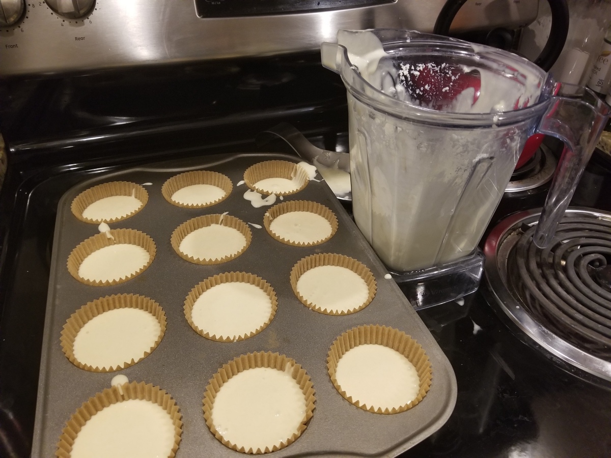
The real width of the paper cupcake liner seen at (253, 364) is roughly 70 mm.
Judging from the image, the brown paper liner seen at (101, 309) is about 75 mm long.
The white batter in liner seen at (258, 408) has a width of 58 mm.
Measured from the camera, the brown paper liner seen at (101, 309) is 396 mm away.
